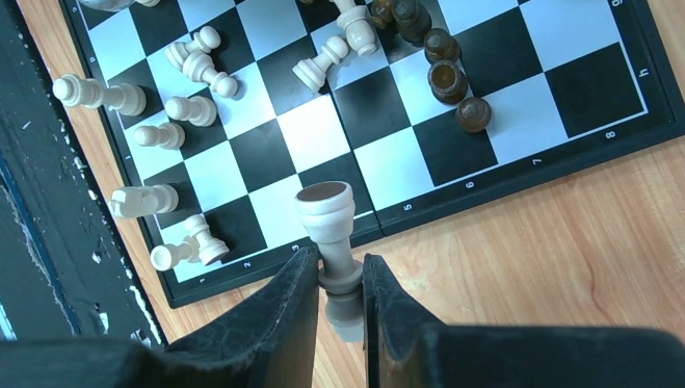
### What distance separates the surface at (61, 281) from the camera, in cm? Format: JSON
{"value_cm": 32}

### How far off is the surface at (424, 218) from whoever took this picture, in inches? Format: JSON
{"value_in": 9}

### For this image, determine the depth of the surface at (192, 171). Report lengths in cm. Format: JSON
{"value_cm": 26}

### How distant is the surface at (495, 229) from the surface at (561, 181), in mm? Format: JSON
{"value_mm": 39}

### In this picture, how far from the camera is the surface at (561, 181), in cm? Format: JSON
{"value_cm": 21}

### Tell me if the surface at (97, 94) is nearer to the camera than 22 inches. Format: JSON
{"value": true}

